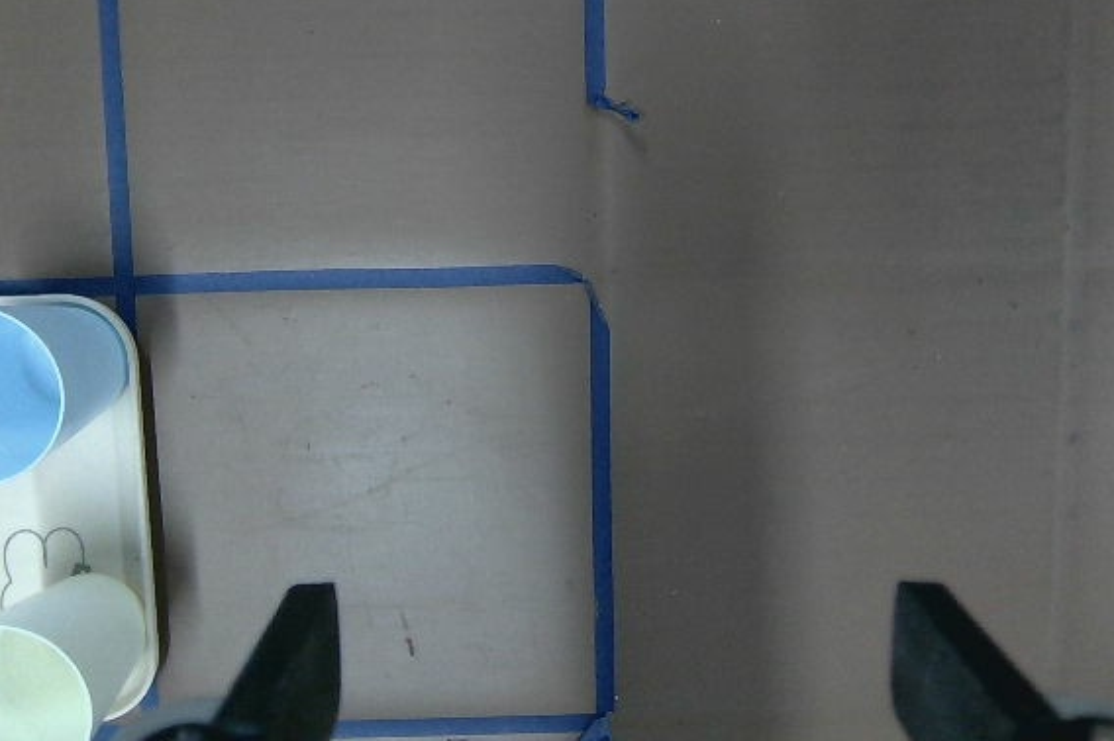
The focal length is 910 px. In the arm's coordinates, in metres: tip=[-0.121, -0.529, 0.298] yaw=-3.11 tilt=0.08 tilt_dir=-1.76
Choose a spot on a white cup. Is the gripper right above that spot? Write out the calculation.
White cup: at (42, 671)
Going straight down, the gripper lands at: (573, 365)
Gap right in the picture ≈ -0.282 m
Gap up in the picture ≈ -0.156 m
Picture right, in the arm's axes = (cos(yaw), sin(yaw)) = (cos(-3.11), sin(-3.11)) = (-1.000, -0.032)
Picture up, in the arm's axes = (-sin(yaw), cos(yaw)) = (0.032, -1.000)
Move = gap right × picture right + gap up × picture up = -0.282 × (-1.000, -0.032) + (-0.156) × (0.032, -1.000) = (0.277, 0.165) m
New position = tip + move = (-0.121, -0.529) + (0.277, 0.165) = (0.156, -0.364) m
Distance to move = √(0.277² + 0.165²) = 0.322 m
Lined up (within 0.02 m)? 0.322 ≥ 0.02, so no
